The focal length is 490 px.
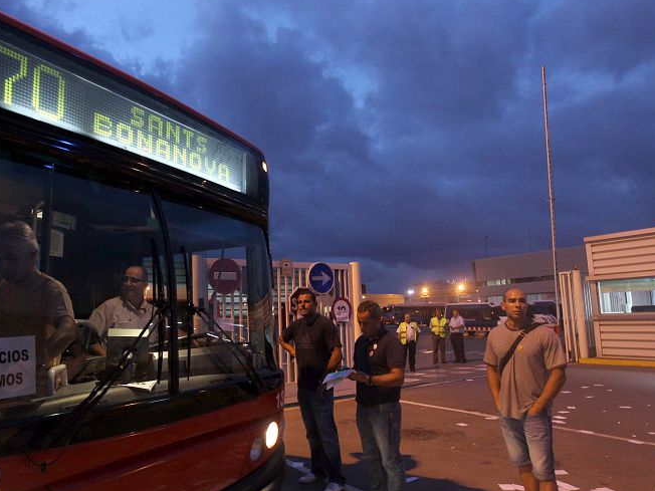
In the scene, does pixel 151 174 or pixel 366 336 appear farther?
pixel 366 336

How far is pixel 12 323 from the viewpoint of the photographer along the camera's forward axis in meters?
1.94

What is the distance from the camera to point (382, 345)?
4026mm

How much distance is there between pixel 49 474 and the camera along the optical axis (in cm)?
181

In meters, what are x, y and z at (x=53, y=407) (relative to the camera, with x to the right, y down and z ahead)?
(-1.14, 0.68, 1.95)

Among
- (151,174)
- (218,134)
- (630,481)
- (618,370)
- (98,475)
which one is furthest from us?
(618,370)

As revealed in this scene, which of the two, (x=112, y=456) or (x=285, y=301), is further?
(x=285, y=301)

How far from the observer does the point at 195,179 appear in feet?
9.73

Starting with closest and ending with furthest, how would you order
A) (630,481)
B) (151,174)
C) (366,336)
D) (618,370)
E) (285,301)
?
(151,174) → (366,336) → (630,481) → (285,301) → (618,370)

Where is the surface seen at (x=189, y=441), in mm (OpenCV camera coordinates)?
(-726, 1027, 2496)

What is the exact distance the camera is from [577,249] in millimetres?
57045

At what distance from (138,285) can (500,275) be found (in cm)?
6639

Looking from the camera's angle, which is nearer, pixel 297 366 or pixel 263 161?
pixel 263 161

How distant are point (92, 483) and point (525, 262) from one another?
213 ft

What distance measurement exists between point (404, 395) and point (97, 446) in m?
9.23

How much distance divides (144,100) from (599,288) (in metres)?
17.1

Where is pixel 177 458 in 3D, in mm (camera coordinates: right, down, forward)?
(-742, 1051, 2343)

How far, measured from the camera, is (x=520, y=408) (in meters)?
3.76

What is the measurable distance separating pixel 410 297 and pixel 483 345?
174 feet

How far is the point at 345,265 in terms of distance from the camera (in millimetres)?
11477

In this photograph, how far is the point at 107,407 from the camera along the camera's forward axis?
2090 millimetres

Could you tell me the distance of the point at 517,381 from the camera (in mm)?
3814

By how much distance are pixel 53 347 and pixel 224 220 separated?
1500 millimetres
